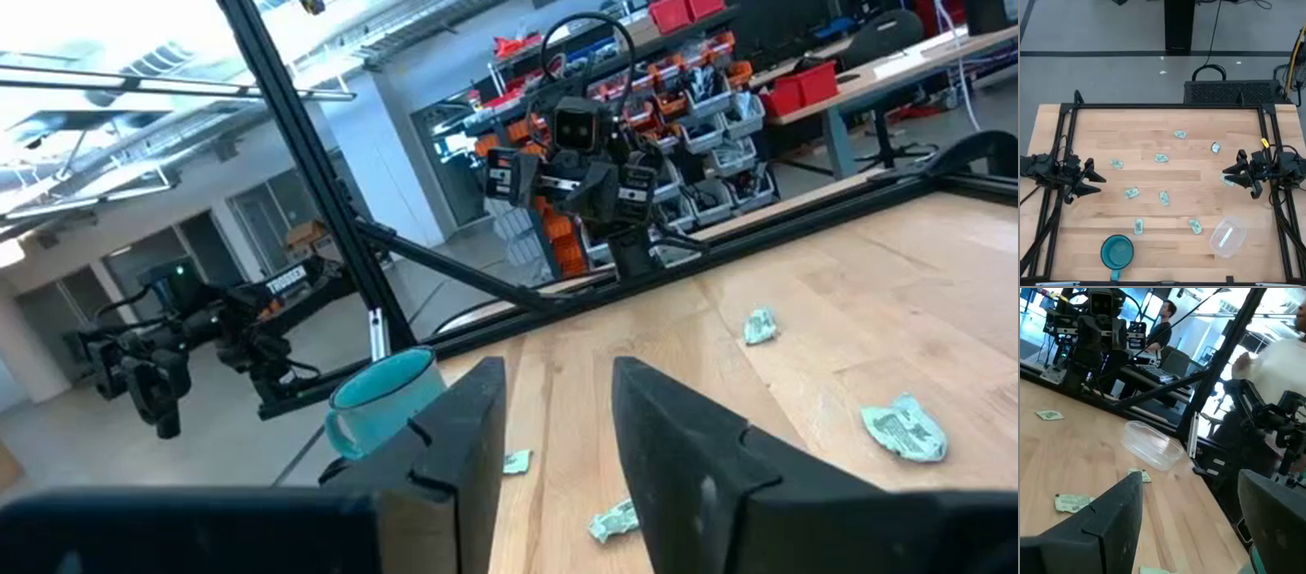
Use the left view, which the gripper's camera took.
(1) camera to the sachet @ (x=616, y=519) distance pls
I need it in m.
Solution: It's about 0.353 m away.
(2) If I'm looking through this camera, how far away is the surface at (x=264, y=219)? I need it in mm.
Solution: The surface at (x=264, y=219) sits about 4813 mm away.
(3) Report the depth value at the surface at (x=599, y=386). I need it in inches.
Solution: It's roughly 21.1 in from the lens.
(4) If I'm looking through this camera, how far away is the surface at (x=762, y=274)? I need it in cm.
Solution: The surface at (x=762, y=274) sits about 62.4 cm away.
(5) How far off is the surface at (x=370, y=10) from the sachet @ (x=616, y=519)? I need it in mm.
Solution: roughly 4535 mm
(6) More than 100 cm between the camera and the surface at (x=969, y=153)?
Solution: No
